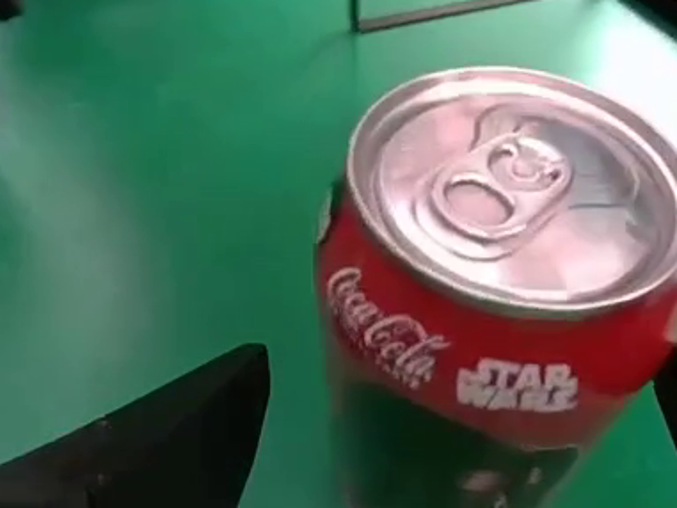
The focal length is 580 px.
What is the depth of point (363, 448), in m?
0.117
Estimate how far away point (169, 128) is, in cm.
27.3
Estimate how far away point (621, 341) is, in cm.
8.0
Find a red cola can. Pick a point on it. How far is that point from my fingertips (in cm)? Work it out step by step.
Where the fingertips would meet: pixel (477, 370), depth: about 10.9 cm
Red cola can: pixel (509, 233), depth: about 8.4 cm
Ahead = object depth - fingertip depth = 8.4 - 10.9 = -2.5 cm
Right of the fingertips: about 0.2 cm
Down from the fingertips: about -2.4 cm
Total distance = sqrt(ahead^2 + right^2 + down^2) = sqrt((-2.5)^2 + 0.2^2 + (-2.4)^2) = 3.5 cm
